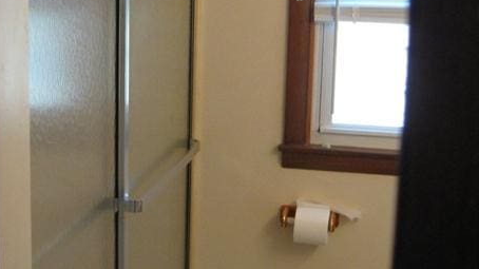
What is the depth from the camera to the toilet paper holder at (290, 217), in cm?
271.3
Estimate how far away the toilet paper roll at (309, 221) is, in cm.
263.7
